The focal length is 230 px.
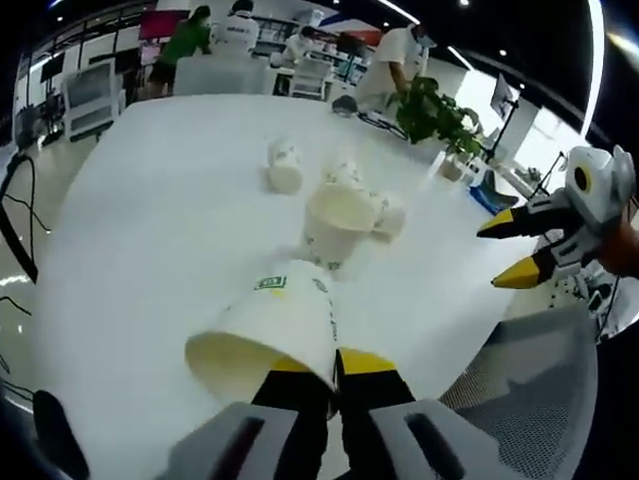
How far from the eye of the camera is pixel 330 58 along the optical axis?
4.033 meters

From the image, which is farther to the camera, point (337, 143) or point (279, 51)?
point (279, 51)

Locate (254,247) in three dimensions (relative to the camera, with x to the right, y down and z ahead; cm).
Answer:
(-8.5, 0.9, 29.4)

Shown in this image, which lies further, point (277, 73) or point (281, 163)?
point (277, 73)

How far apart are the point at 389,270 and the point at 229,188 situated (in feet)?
0.954

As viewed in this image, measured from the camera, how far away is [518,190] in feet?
7.757

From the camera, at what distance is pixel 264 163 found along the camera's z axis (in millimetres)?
452

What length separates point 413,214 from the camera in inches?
18.19

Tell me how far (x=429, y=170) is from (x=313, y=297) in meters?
0.773

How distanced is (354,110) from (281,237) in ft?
2.873

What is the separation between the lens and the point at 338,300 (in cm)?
26.9

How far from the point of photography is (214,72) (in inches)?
29.60

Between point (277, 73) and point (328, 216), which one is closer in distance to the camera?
point (328, 216)

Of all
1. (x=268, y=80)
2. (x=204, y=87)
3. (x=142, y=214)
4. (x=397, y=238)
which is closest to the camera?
(x=142, y=214)

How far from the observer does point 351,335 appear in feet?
0.788

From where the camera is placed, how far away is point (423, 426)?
4.6cm

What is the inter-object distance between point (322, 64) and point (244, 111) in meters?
2.542

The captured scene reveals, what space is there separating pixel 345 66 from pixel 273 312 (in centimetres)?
465.4

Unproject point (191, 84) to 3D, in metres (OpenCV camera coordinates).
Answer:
(-0.576, -0.684, 0.732)

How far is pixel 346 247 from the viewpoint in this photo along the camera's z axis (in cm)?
23.2

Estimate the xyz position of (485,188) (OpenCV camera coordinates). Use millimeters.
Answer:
(596, -188, 659)

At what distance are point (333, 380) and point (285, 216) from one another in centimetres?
29.3

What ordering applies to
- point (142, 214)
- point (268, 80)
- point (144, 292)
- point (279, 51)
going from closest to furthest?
point (144, 292) < point (142, 214) < point (268, 80) < point (279, 51)
